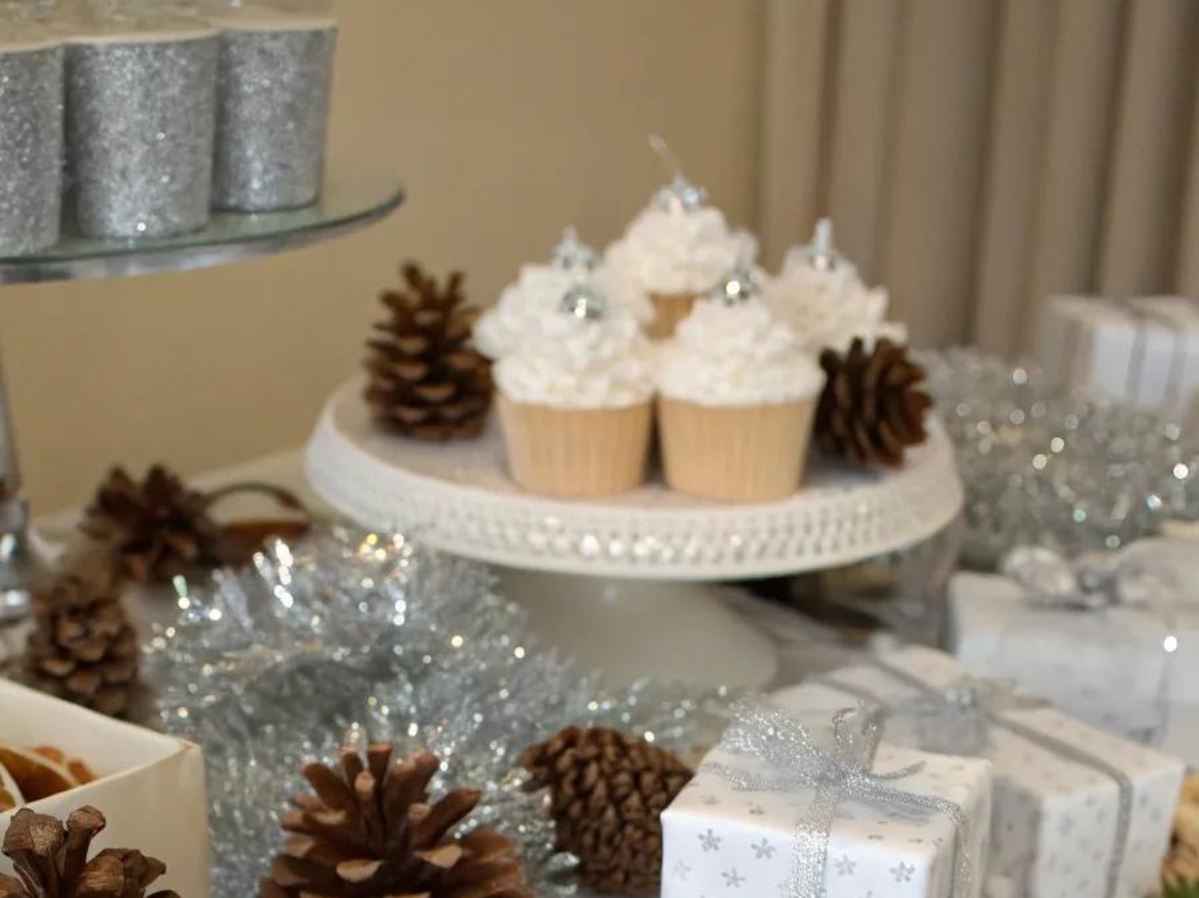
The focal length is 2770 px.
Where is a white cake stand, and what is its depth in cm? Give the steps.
Position in the image: (625, 541)
Endpoints: (311, 485), (939, 529)
Size in pixels = √((939 - 311)² + (529 - 485)²) = 630 px
Physical size ≈ 24.7 cm
Depth = focal length × physical size / size in pixels = 2770 × 24.7 / 630 = 108.6 cm
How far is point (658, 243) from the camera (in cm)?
118.9
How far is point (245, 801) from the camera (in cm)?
93.9
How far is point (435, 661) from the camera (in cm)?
101.0
